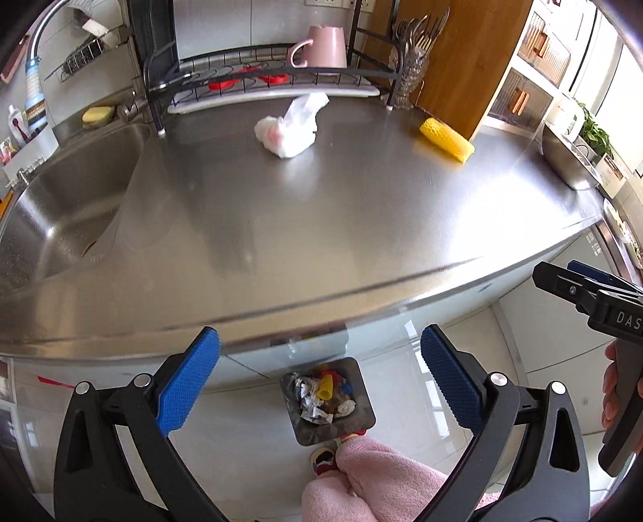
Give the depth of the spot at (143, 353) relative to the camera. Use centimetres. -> 14.9 cm from the camera.
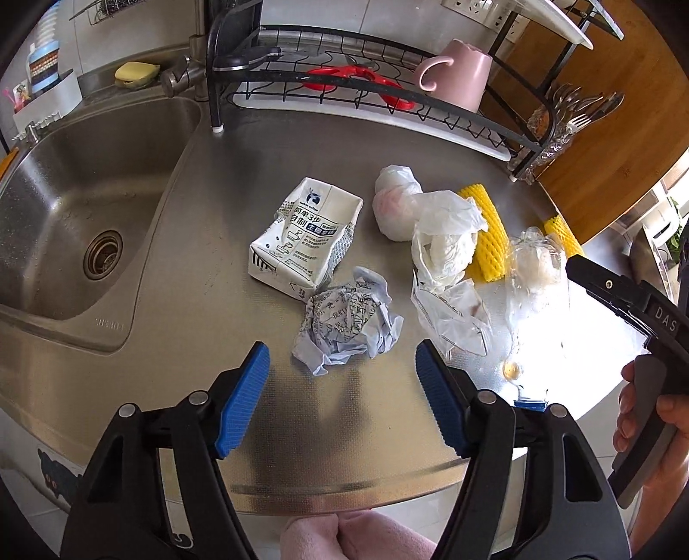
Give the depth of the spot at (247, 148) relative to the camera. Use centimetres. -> 23.1 cm from the camera.
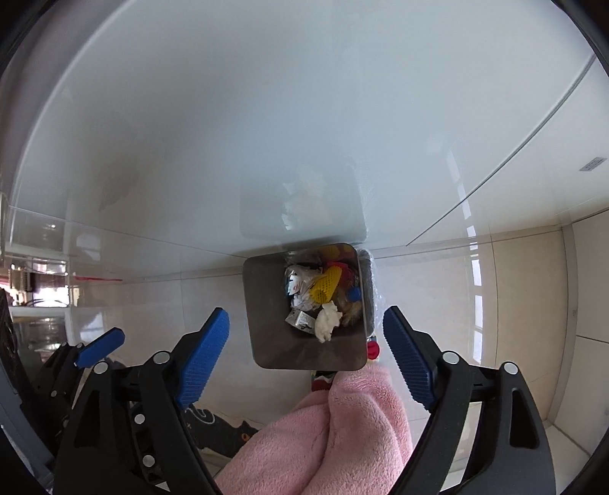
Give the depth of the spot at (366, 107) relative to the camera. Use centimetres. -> 8.1 cm from the camera.
